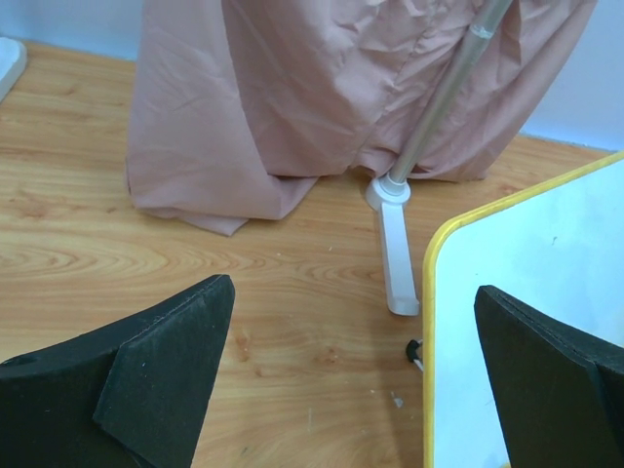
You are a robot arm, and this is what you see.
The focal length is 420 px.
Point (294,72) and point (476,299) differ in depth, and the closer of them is point (476,299).
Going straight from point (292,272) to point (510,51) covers 13 in.
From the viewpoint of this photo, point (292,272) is 19 in away.
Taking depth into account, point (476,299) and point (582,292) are 11 in apart.
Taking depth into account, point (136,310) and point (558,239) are 15 in apart.
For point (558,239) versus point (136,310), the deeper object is point (136,310).
